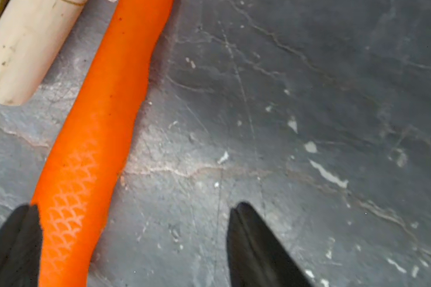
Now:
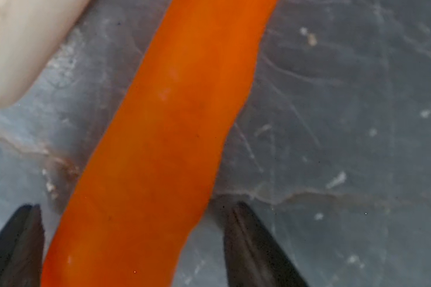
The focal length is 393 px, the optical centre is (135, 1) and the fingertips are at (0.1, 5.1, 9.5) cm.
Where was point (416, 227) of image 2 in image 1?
[279, 191]
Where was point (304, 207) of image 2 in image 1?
[206, 178]
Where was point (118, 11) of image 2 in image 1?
[84, 53]
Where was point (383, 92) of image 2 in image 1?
[240, 96]
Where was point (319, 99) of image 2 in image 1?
[203, 102]
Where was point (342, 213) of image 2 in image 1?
[230, 181]
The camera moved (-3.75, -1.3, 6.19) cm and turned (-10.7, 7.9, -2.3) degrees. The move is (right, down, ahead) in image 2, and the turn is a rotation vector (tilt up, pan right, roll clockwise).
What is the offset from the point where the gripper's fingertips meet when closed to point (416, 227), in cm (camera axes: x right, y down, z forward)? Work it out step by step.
In image 1: (279, 191)
Lens distortion: small
Corrected for the turn = (279, 191) rotated by (10.7, -7.9, 2.3) degrees = (207, 106)
Disparity in x = 207 - 416 = -209 px
Pixels from centre = 207 - 135 = 72 px
Depth = (focal length · move right - pixels from centre · move ahead) / disparity = (393 · (-3.75) - 72 · 6.19) / (-209) = (-1473.75 - 445.68) / (-209) = -1919.43 / (-209) = 9.2 cm
Right of the camera ≈ 6.6 cm
Down from the camera ≈ 4.9 cm
From the fingertips = (right, down, depth) - fingertips = (6.6, 4.9, 9.2) - (0.1, 5.1, 9.5) = (6.5, -0.2, -0.3) cm
Is that point where the fingertips would close? no
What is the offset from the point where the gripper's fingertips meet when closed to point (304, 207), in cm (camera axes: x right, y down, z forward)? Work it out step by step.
In image 1: (206, 178)
Lens distortion: small
Corrected for the turn = (206, 178) rotated by (10.7, -7.9, 2.3) degrees = (143, 95)
Disparity in x = 143 - 304 = -161 px
Pixels from centre = 143 - 135 = 8 px
Depth = (focal length · move right - pixels from centre · move ahead) / disparity = (393 · (-3.75) - 8 · 6.19) / (-161) = (-1473.75 - 49.52) / (-161) = -1523.27 / (-161) = 9.5 cm
Right of the camera ≈ 4.1 cm
Down from the camera ≈ 4.6 cm
From the fingertips = (right, down, depth) - fingertips = (4.1, 4.6, 9.5) - (0.1, 5.1, 9.5) = (4.0, -0.5, 0.0) cm
Is that point where the fingertips would close? maybe
